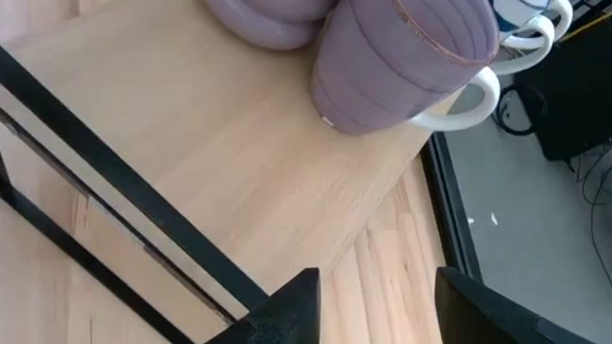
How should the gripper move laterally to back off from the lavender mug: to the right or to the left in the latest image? Left.
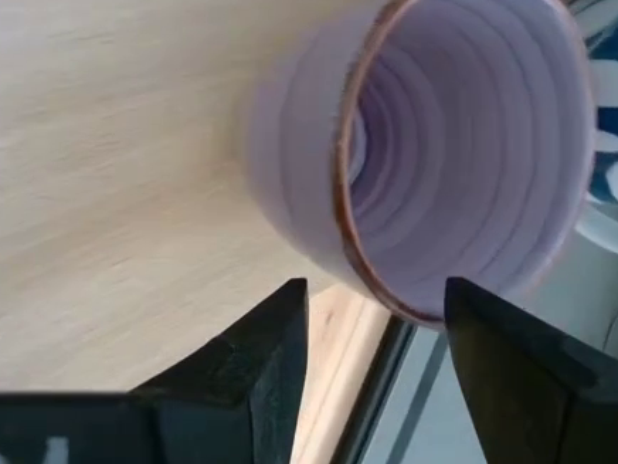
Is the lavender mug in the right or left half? Right.
